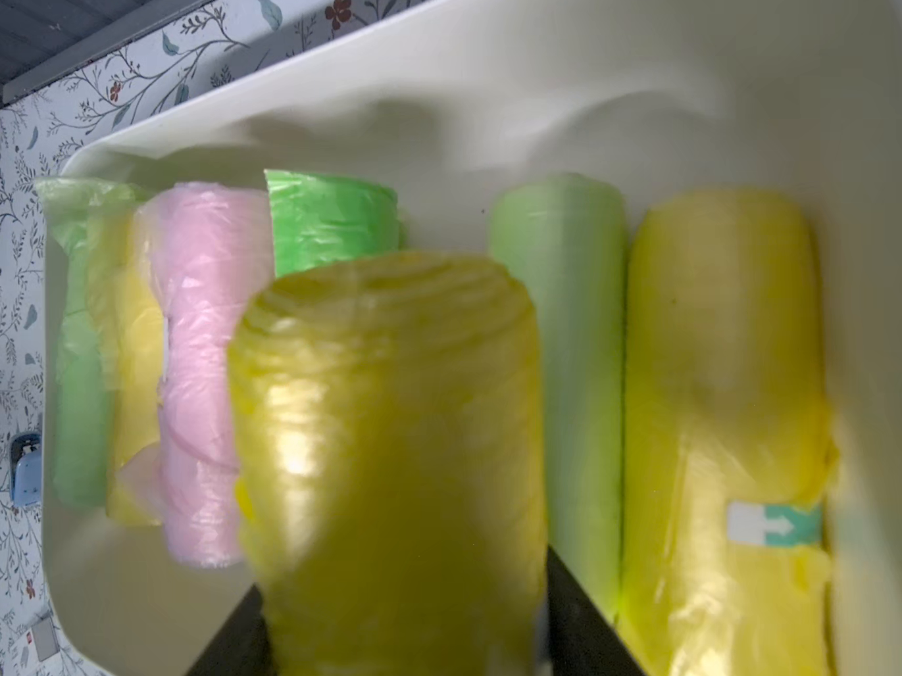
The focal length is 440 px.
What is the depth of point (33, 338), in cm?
43.7
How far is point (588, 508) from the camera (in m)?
0.140
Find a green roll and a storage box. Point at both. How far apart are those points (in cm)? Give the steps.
Green roll: pixel (333, 216), depth ≈ 14.2 cm
Storage box: pixel (461, 122), depth ≈ 19.5 cm
Gap across the image ≈ 6.8 cm
Depth gap = 19.5 - 14.2 = 5.3 cm
Straight-line distance = √(gap across the image² + depth gap²) = √(6.8² + 5.3²) = 8.6 cm
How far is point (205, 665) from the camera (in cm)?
6.4
